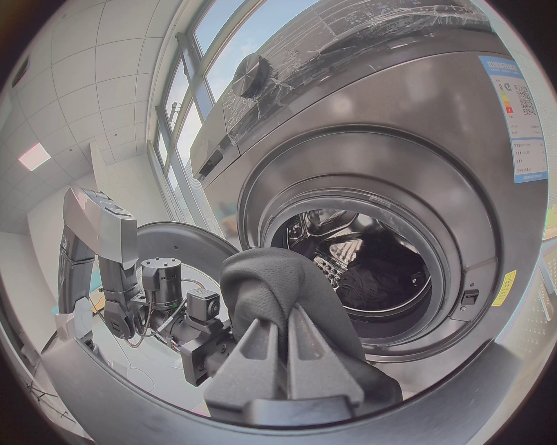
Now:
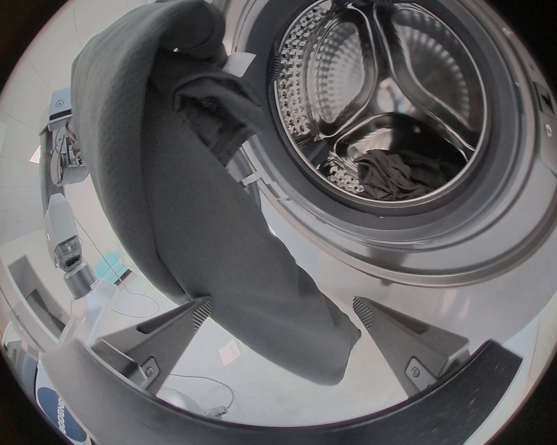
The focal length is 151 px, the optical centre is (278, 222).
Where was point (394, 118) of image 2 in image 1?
[368, 235]
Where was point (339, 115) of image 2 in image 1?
[325, 222]
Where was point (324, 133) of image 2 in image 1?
[311, 232]
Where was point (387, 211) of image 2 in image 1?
[360, 318]
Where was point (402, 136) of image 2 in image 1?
[373, 247]
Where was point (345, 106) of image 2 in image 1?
[331, 218]
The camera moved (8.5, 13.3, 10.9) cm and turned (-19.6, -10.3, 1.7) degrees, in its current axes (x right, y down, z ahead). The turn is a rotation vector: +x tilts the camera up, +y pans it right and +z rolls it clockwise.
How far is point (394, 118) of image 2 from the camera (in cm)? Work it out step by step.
Match in image 1: (368, 235)
Lens distortion: too large to triangulate
Estimated depth ≈ 25.3 cm
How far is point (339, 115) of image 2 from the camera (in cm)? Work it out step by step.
Match in image 1: (325, 222)
Lens distortion: too large to triangulate
Estimated depth ≈ 36.3 cm
